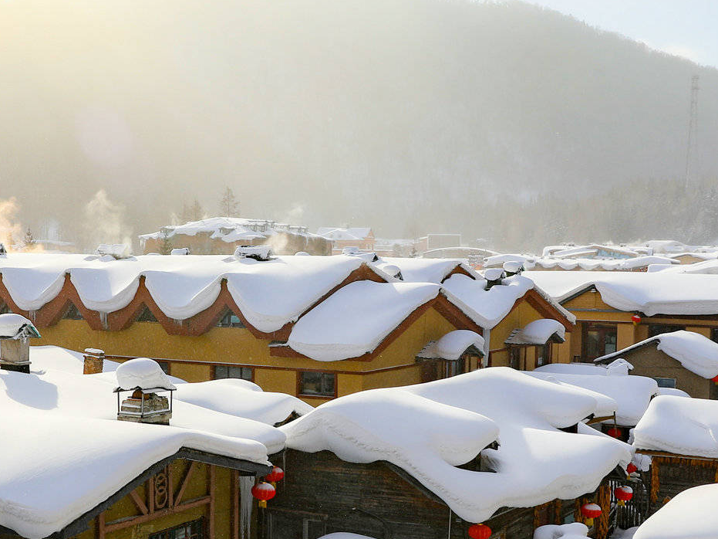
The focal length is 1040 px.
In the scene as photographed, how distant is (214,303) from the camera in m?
32.7

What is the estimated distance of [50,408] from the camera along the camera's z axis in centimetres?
1895

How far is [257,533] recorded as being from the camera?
21993mm

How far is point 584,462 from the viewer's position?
23543 mm

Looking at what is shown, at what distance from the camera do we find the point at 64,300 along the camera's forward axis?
35.2 meters

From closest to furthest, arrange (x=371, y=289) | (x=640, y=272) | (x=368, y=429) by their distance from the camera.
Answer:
(x=368, y=429)
(x=371, y=289)
(x=640, y=272)

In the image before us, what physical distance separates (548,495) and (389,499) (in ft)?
11.1

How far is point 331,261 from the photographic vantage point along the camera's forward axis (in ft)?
114

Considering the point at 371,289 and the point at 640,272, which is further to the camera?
the point at 640,272

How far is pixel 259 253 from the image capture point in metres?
39.8

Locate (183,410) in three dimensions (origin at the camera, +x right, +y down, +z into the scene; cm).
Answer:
(-349, 281, 2034)

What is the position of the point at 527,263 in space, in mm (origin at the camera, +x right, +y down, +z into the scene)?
(9368, -171, 59949)

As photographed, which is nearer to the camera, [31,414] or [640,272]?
[31,414]

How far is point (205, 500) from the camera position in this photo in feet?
61.3

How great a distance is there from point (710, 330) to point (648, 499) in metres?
16.4

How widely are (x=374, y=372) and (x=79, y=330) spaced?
11258 millimetres

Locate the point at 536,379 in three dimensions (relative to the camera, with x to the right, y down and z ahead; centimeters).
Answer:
(481, 308, 2898)

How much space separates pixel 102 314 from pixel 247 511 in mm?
14655

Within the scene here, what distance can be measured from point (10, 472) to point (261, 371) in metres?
17.1

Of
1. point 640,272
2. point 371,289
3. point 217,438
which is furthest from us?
point 640,272

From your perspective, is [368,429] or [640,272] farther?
[640,272]

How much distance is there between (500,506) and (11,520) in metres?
10.2

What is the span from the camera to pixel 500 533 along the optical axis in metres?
22.2
